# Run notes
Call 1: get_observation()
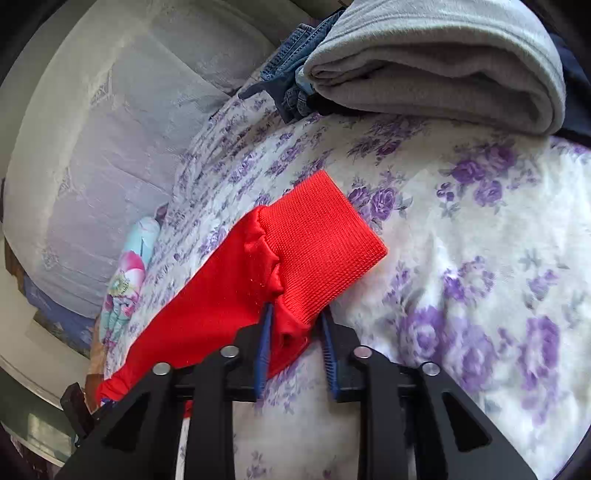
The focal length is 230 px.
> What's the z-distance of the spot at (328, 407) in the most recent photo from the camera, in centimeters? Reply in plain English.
The depth at the spot at (328, 407) in the most recent photo is 8.3 centimetres.
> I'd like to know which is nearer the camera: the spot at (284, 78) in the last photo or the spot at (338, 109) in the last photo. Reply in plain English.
Of the spot at (284, 78) in the last photo and the spot at (338, 109) in the last photo, the one in front from the camera's view is the spot at (338, 109) in the last photo.
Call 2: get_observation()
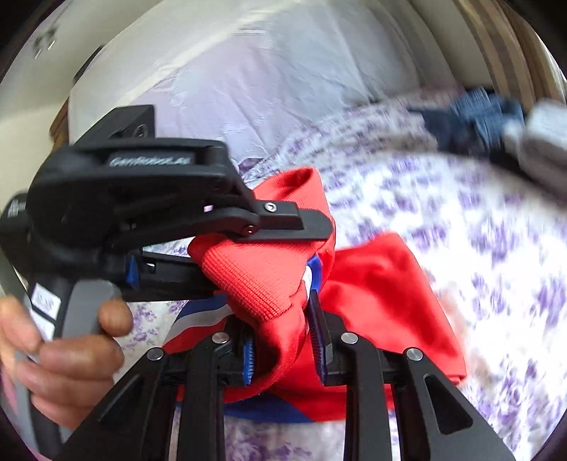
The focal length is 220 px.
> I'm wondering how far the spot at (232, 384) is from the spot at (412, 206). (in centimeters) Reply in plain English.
The straight-line distance between the spot at (412, 206) and the spot at (232, 384) is 28.9 centimetres.
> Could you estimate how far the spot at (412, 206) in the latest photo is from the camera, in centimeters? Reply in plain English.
The spot at (412, 206) in the latest photo appears at a camera distance of 25.7 centimetres.
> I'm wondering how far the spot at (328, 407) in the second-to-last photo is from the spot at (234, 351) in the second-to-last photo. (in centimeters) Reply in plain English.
The Euclidean distance from the spot at (234, 351) in the second-to-last photo to the spot at (328, 407) in the second-to-last photo measures 5.0 centimetres.
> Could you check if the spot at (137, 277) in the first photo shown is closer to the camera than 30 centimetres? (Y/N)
N
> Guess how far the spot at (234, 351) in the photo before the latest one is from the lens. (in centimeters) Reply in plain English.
The distance between the lens and the spot at (234, 351) in the photo before the latest one is 7.4 centimetres.
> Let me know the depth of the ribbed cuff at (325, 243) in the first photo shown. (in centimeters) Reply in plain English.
The ribbed cuff at (325, 243) in the first photo shown sits 10.4 centimetres from the camera.
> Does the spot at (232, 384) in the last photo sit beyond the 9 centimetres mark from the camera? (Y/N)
N
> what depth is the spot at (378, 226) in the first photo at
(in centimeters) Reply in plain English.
From the lens, the spot at (378, 226) in the first photo is about 11.5 centimetres away.
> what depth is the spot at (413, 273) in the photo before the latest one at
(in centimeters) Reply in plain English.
The spot at (413, 273) in the photo before the latest one lies at roughly 8.7 centimetres from the camera.
